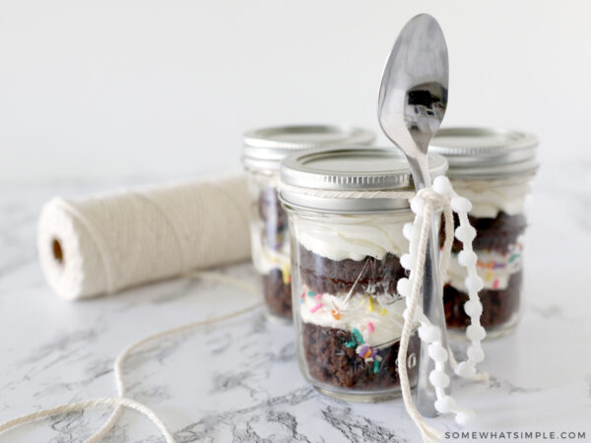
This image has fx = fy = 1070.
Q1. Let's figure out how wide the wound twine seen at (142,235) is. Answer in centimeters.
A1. 5.4 cm

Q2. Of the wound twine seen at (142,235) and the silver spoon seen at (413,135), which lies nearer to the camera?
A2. the silver spoon

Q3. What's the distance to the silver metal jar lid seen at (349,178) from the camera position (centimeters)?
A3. 43.7 cm

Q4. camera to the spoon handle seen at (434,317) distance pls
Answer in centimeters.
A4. 44.4 cm

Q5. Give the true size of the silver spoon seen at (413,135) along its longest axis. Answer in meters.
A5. 0.162 m

